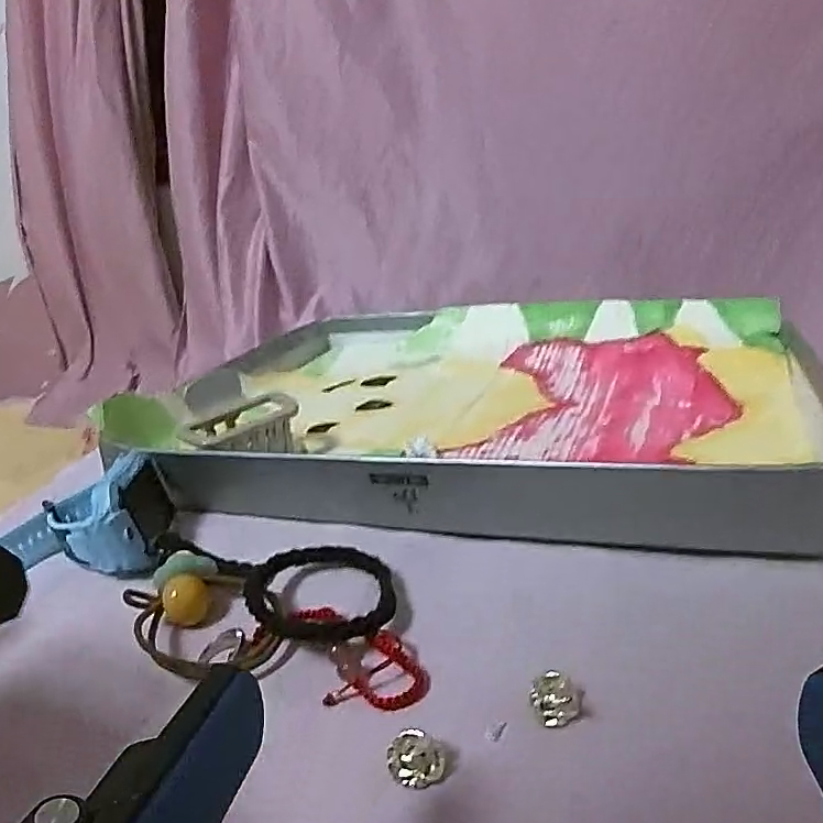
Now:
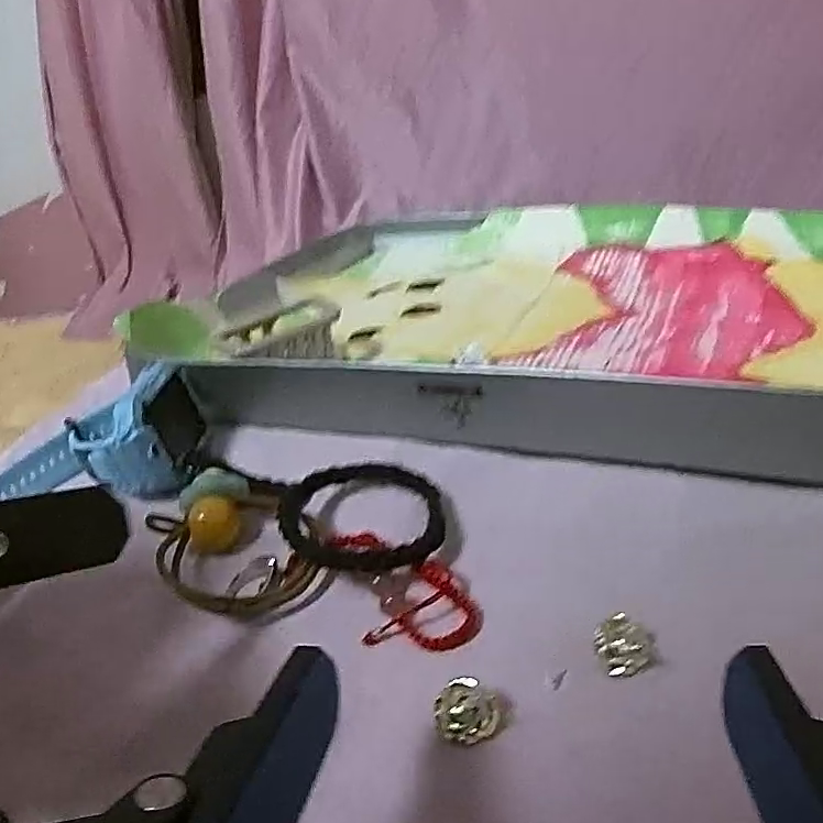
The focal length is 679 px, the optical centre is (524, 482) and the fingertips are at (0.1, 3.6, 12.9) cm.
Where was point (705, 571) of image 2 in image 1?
[633, 634]
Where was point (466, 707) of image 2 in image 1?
[415, 754]
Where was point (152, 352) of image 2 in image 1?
[124, 442]
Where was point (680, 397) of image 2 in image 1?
[609, 480]
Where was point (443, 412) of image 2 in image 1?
[393, 499]
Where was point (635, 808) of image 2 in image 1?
out of view
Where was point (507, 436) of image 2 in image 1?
[452, 521]
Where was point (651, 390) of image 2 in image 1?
[583, 474]
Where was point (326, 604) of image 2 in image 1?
[289, 671]
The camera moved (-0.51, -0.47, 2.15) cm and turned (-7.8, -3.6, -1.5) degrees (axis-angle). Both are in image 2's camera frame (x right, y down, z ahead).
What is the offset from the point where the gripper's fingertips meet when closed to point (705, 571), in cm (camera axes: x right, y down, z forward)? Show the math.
Match in image 1: (633, 634)
Lens distortion: too large to triangulate
Depth ≈ 18.1 cm
Right of the camera ≈ 5.0 cm
Down from the camera ≈ 2.4 cm
From the fingertips = (right, down, depth) - fingertips = (5.0, 2.4, 18.1) - (0.1, 3.6, 12.9) = (4.9, -1.2, 5.2) cm
Would the fingertips close on that exact spot? no
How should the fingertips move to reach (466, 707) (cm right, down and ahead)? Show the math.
Match in image 1: (415, 754)
Lens distortion: too large to triangulate
Depth ≈ 14.2 cm
Right of the camera ≈ -1.3 cm
Down from the camera ≈ 4.9 cm
From the fingertips = (right, down, depth) - fingertips = (-1.3, 4.9, 14.2) - (0.1, 3.6, 12.9) = (-1.4, 1.3, 1.3) cm
Would the fingertips close on that exact spot? maybe
